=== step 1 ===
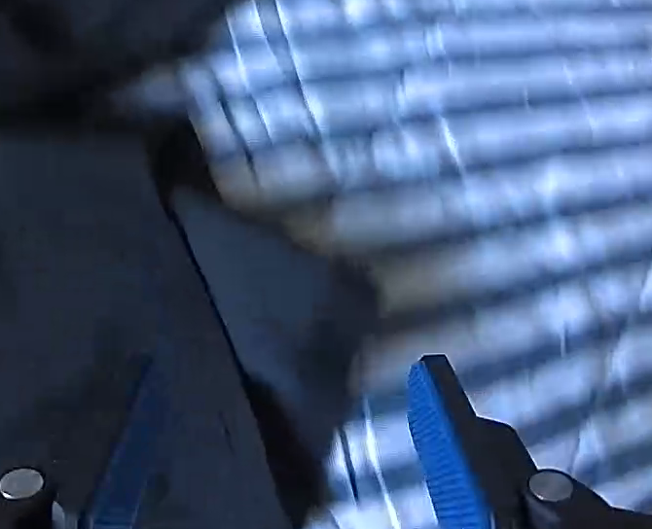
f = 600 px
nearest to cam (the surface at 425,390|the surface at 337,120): the surface at 425,390
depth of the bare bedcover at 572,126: 0.19 metres
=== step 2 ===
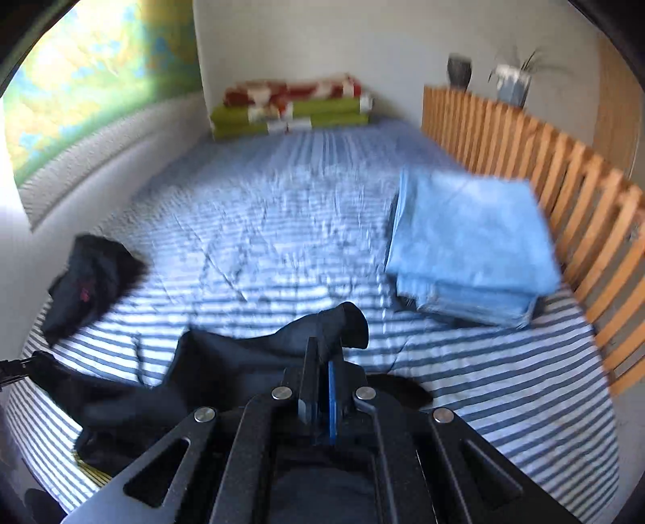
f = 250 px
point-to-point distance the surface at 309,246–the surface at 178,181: 0.73 metres
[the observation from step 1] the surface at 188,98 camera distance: 0.18 metres
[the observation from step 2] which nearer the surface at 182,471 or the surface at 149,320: the surface at 182,471
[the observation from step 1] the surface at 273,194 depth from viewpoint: 0.18 metres
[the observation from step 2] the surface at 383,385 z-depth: 0.24 metres
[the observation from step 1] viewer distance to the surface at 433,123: 0.19 metres
